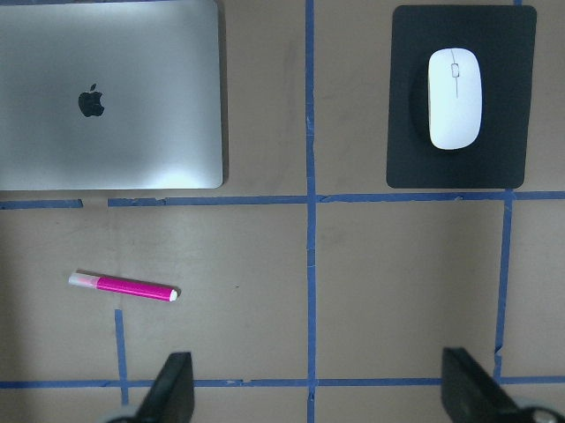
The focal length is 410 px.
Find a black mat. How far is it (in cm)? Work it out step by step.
Location: (503, 159)
Edges: (390, 94), (531, 100)
Size in the image = √((531 - 390)² + (100 - 94)²) = 141 px
Physical size ≈ 16.4 cm
Distance = focal length × physical size / size in the image = 410 × 16.4 / 141 = 47.7 cm
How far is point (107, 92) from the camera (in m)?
0.47
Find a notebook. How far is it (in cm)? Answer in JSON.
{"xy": [115, 97], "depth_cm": 46.9}
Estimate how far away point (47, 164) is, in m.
0.48
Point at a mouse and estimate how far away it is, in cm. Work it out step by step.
Location: (455, 97)
Edges: (455, 48), (455, 149)
Size in the image = 149 - 48 = 101 px
Physical size ≈ 11.0 cm
Distance = focal length × physical size / size in the image = 410 × 11.0 / 101 = 44.7 cm
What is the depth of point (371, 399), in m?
0.53
